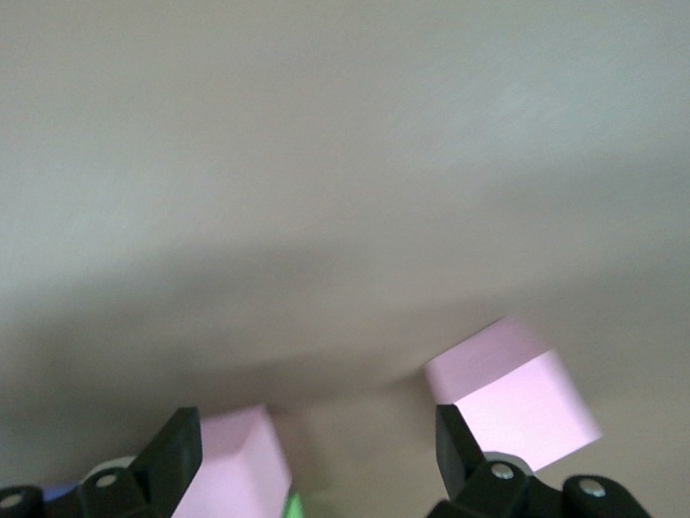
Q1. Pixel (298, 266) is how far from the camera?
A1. 273 mm

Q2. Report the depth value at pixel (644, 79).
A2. 248 mm

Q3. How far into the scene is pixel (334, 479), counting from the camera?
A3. 299 mm

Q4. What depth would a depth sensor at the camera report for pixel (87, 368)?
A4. 290 mm

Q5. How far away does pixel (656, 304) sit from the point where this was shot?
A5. 271 mm

